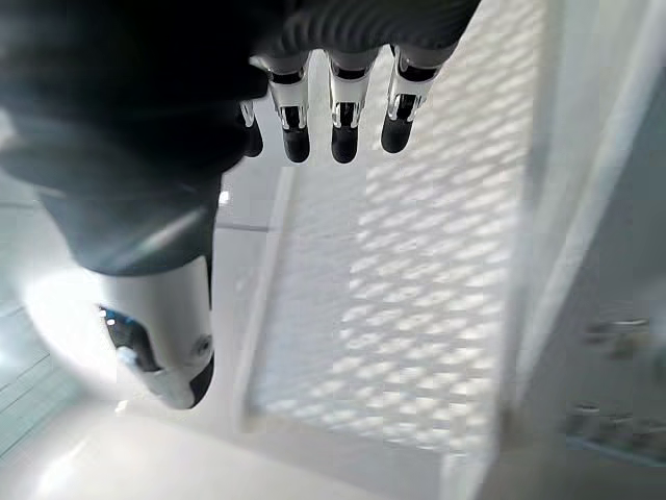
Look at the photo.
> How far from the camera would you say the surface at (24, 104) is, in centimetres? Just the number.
4.3
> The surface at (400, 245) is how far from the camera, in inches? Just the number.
8.8
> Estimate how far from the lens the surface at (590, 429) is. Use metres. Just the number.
0.162
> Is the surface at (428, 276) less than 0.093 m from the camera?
No.
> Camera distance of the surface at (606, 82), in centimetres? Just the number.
15.2
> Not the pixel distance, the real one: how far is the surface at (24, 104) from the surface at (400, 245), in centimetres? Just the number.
20.4
